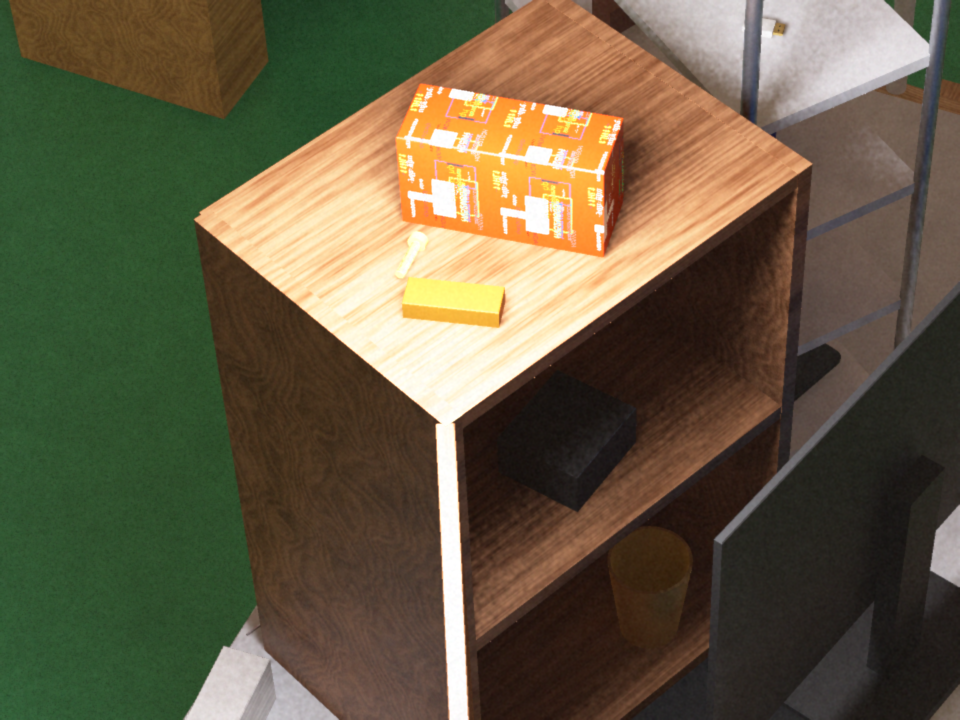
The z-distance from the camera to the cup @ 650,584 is 2.65 meters.
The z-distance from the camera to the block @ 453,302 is 2.12 meters.
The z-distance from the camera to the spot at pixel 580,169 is 2.11 meters.
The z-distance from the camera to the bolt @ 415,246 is 2.18 meters.
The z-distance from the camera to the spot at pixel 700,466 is 2.41 meters.
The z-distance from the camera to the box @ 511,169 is 2.13 meters.
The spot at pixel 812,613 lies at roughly 2.42 meters from the camera.
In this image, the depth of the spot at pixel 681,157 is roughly 2.25 meters.
